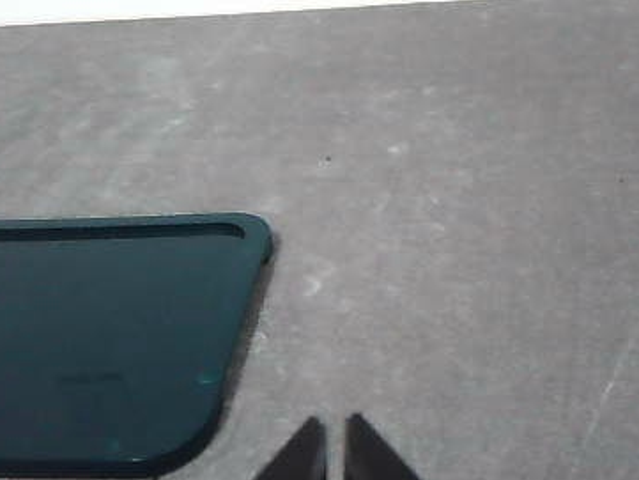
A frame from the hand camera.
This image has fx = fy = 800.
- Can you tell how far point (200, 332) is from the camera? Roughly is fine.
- Looks like 33 cm.
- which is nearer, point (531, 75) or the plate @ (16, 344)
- That's the plate @ (16, 344).
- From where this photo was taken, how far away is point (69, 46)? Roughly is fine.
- It's about 68 cm away.
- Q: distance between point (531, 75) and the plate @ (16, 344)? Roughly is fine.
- They're about 37 cm apart.
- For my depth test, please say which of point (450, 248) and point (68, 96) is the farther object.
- Point (68, 96).
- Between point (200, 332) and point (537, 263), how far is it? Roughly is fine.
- Roughly 15 cm in a straight line.
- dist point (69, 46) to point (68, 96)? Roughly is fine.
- That's roughly 12 cm.
